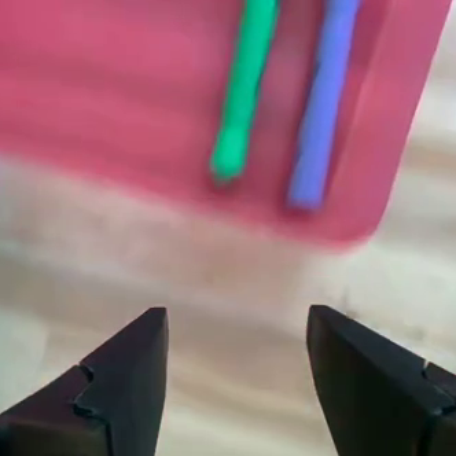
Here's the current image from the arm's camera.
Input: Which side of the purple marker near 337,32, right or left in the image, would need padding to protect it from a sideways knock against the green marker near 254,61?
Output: Left.
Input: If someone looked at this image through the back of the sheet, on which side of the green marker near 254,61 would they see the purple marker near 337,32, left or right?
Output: Left.
